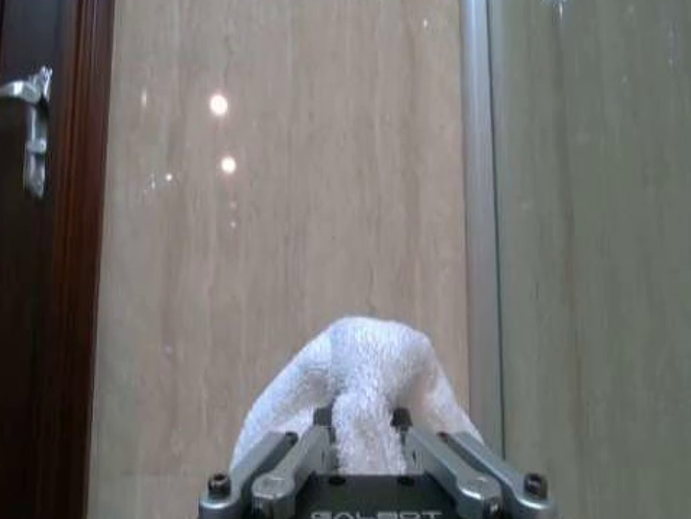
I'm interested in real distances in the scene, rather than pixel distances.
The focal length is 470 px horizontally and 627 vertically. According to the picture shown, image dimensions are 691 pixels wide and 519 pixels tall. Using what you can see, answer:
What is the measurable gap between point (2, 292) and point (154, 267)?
24.1 centimetres

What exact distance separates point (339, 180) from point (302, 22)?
0.593 ft

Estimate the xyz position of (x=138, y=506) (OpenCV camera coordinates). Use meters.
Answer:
(-0.254, 0.227, 0.561)

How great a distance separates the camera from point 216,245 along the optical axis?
2.017ft

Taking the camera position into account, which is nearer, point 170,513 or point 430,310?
point 170,513

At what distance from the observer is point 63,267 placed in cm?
55.6

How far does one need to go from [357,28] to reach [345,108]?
94mm

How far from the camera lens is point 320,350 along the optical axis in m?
0.220

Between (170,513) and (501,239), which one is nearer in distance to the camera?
(170,513)

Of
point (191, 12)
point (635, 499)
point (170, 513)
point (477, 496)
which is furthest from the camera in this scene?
point (191, 12)

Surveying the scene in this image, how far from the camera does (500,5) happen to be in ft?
2.211

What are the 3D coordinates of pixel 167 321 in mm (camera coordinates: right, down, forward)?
(-229, 59, 592)

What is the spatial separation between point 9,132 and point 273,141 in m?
0.388

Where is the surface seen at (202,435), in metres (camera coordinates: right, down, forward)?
(-0.182, 0.167, 0.584)

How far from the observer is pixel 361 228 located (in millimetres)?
655

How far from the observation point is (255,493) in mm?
124

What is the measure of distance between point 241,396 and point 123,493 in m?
0.164

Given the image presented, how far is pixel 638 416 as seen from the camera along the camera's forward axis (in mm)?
420

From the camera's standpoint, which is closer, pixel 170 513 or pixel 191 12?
pixel 170 513

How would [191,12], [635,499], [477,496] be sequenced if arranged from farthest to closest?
[191,12]
[635,499]
[477,496]

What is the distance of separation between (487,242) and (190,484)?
45.9 centimetres

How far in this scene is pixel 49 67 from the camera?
686mm

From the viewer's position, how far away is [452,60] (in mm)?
708
